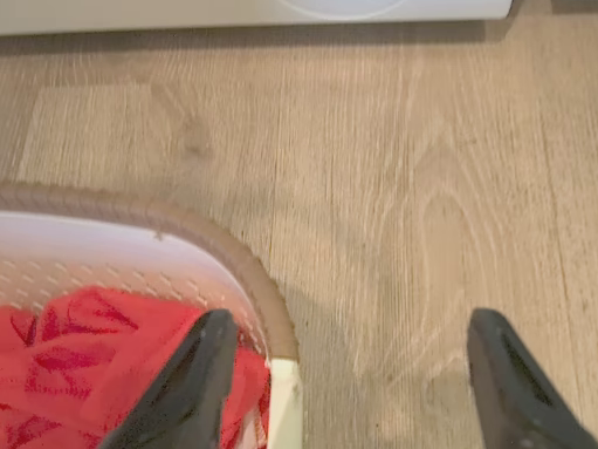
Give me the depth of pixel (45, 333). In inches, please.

11.5 inches or so.

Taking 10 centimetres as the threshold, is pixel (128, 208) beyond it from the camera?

yes

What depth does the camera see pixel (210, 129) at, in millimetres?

Around 422 millimetres.

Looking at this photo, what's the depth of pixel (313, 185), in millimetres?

Around 395 millimetres.

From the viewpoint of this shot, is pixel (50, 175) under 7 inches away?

no

